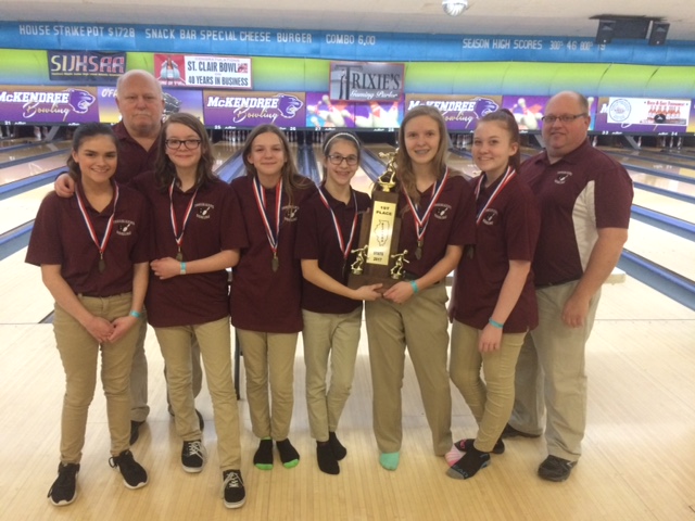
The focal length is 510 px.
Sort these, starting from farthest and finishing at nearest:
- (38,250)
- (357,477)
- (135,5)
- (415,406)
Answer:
(135,5) → (415,406) → (357,477) → (38,250)

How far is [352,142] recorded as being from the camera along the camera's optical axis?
1563 millimetres

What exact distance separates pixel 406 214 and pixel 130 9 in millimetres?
6430

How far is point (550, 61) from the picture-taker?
27.1 ft

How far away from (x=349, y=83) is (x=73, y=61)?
13.5ft

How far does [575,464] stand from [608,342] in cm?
115

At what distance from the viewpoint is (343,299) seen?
1.66m

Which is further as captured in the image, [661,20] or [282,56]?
[282,56]

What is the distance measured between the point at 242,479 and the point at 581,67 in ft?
28.8

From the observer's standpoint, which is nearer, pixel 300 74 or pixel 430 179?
pixel 430 179

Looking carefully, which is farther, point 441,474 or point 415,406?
point 415,406

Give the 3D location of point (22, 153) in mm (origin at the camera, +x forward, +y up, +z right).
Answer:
(7445, 1547, -4702)

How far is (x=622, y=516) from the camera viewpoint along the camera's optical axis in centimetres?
157

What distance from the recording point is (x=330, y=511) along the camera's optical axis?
1.58 metres

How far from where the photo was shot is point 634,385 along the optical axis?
2.30 m

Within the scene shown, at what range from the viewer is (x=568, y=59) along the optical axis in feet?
27.1

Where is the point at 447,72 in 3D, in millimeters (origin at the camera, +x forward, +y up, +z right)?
(8258, 3021, 1611)

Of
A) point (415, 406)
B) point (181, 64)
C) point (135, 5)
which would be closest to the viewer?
point (415, 406)

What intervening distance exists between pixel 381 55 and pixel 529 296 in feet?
23.7

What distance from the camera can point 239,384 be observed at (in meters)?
2.25

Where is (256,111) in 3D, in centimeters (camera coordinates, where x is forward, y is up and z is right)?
(832, 241, -147)

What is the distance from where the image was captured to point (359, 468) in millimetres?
1785

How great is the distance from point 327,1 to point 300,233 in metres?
5.16
